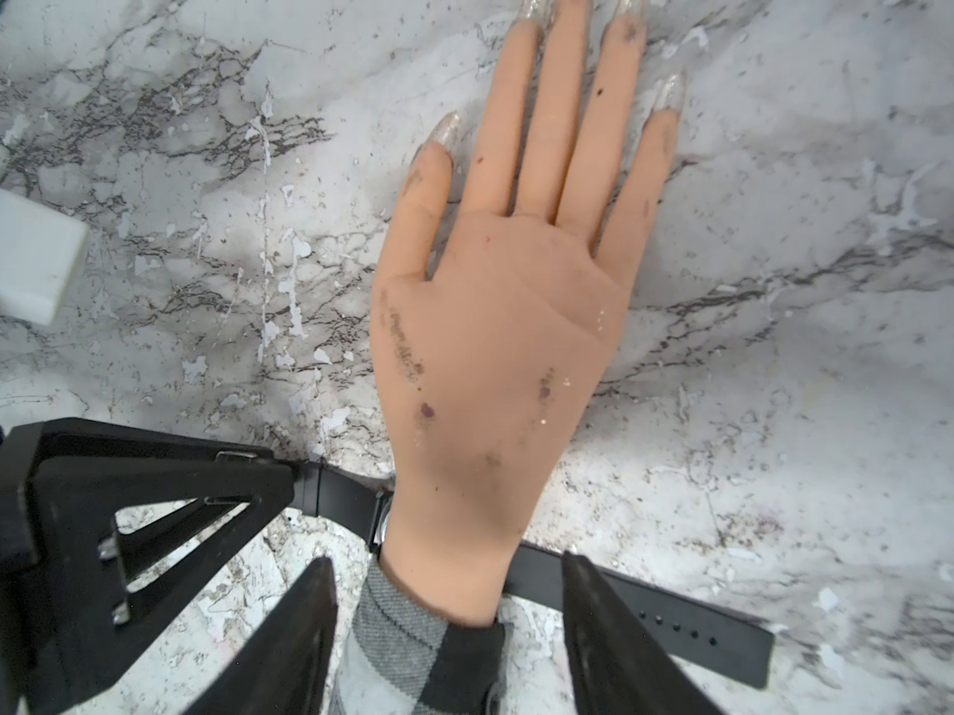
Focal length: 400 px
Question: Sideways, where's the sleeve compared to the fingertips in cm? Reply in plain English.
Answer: Roughly 0.7 centimetres to the left for the sleeve.

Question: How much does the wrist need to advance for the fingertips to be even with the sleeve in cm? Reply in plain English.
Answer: 1.0 centimetres more.

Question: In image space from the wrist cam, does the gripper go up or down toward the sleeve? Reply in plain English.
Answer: Nudge it down.

